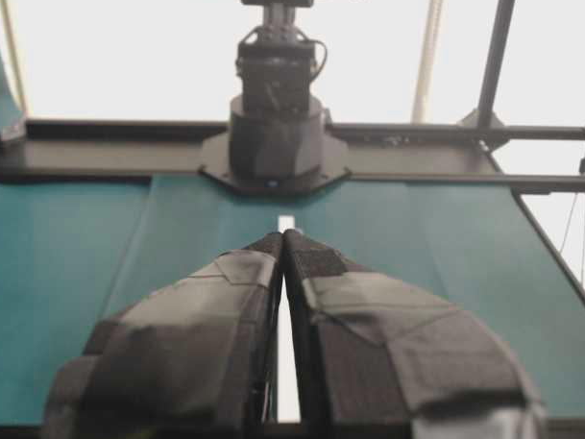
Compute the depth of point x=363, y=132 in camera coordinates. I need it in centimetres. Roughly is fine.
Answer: 90
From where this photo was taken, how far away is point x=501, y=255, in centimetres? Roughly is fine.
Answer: 63
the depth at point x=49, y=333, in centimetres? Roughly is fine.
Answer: 50
